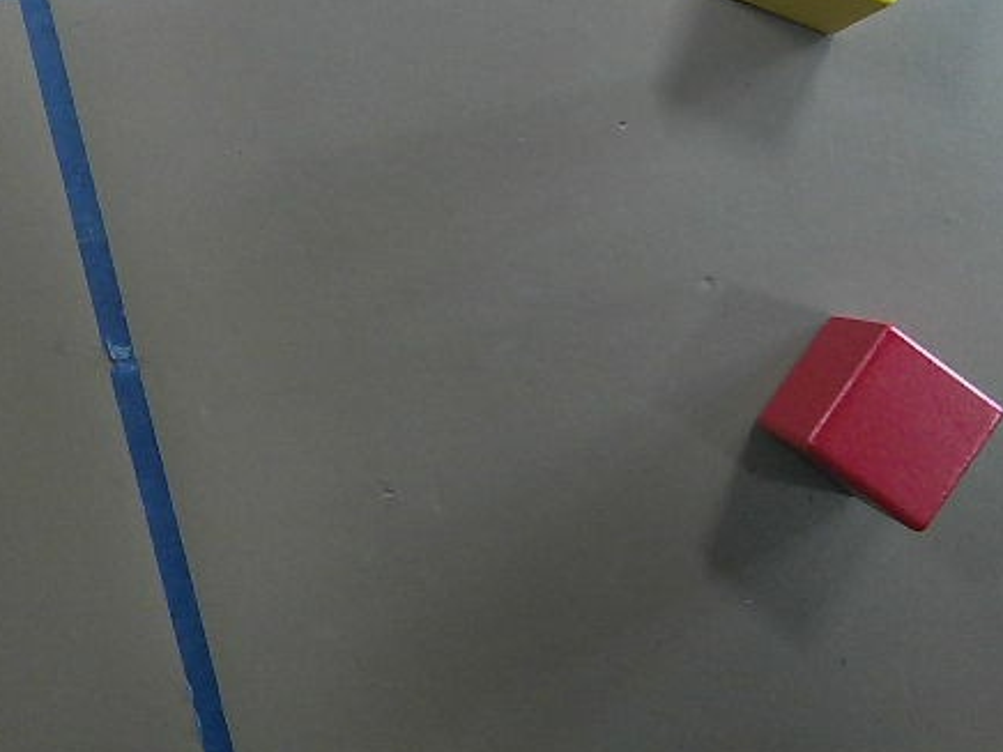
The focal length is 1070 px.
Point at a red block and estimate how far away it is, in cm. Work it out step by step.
Location: (870, 403)
Edge pixels: (801, 356), (962, 471)
Span in the image = √((962 - 801)² + (471 - 356)²) = 198 px
True span ≈ 6.4 cm
Depth = focal length · true span / span in the image = 1070 · 6.4 / 198 = 34.6 cm
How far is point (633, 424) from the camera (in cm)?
38.2
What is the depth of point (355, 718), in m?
0.37
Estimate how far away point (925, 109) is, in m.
0.39
